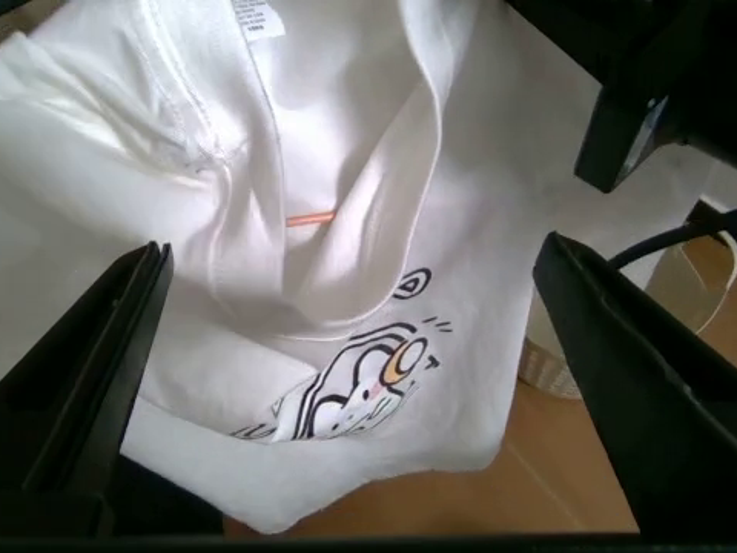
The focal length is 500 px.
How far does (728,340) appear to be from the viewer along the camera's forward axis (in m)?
1.317

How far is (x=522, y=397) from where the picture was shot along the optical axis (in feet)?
4.264

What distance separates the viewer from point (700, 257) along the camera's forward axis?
3.636 ft

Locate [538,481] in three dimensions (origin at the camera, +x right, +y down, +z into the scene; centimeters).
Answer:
(39.1, 47.8, 119.8)

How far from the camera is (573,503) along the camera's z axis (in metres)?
1.169

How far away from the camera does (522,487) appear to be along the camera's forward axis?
3.924ft

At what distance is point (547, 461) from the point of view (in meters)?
1.221

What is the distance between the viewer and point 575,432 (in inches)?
49.20

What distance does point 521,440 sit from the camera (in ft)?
4.108

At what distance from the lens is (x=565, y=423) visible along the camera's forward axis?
1.265m
